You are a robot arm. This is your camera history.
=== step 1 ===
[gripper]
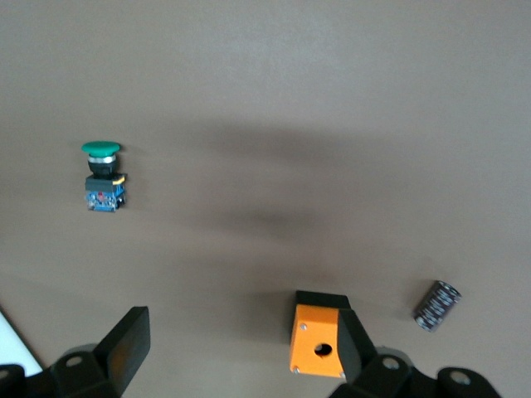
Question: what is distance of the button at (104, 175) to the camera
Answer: approximately 0.367 m

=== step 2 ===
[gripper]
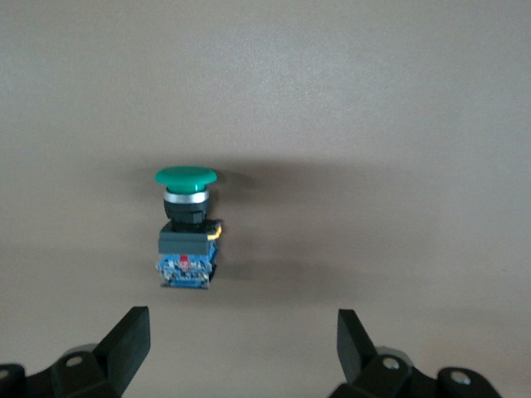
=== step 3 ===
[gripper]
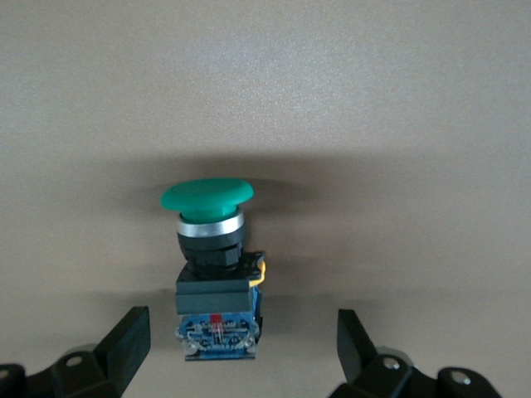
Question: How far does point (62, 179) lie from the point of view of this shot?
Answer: approximately 0.157 m

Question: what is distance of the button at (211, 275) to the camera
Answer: approximately 0.139 m

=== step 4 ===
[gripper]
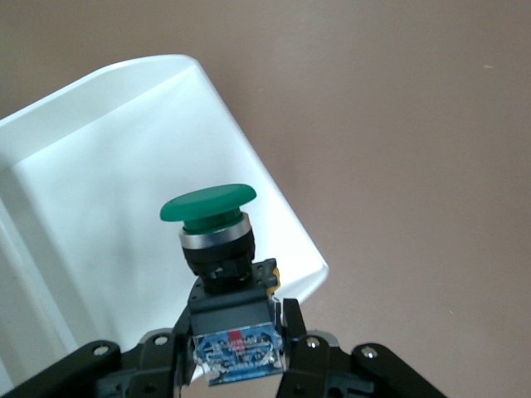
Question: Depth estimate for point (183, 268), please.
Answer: approximately 0.310 m

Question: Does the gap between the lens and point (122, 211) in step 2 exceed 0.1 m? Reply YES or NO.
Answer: YES

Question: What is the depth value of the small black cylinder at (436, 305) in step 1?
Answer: approximately 0.407 m

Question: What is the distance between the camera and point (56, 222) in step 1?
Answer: approximately 0.413 m

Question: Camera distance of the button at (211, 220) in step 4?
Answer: approximately 0.125 m

